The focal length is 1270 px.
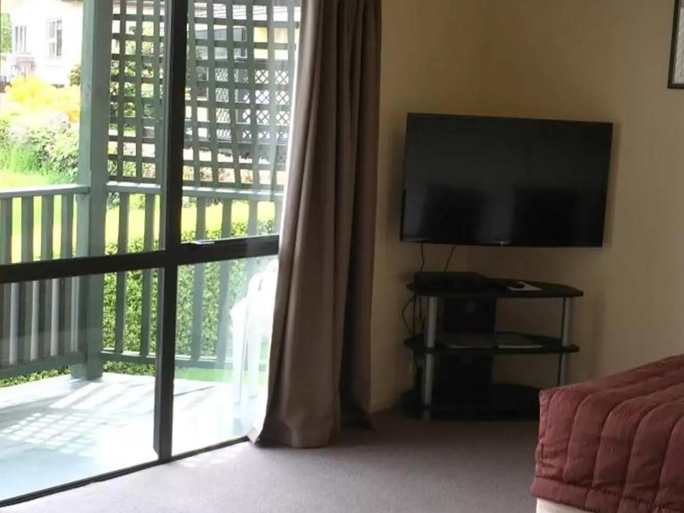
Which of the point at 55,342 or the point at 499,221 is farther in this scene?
the point at 499,221

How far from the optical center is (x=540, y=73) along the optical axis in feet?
20.0

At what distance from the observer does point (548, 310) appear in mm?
6171

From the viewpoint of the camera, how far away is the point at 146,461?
4859 mm

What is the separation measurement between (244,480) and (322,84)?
1600 mm

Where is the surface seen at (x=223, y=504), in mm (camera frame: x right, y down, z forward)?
(-418, 872, 4421)

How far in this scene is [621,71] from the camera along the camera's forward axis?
5.87m

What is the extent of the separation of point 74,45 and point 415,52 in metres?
1.89

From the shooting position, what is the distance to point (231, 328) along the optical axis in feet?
17.1

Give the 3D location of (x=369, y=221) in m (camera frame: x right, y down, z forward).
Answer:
(0.12, -0.15, 5.42)

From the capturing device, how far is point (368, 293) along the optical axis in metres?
5.46

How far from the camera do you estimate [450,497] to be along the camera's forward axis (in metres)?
4.65

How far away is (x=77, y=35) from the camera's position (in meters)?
4.39

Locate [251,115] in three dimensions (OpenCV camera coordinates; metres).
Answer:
(-0.37, -0.56, 5.09)

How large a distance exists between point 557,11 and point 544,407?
9.12ft

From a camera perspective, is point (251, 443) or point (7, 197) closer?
point (7, 197)

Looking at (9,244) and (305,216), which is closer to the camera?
(9,244)

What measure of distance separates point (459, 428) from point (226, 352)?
1.15 m

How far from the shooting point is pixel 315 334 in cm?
520

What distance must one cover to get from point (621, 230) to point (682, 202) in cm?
31

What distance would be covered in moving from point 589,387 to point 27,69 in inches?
82.3
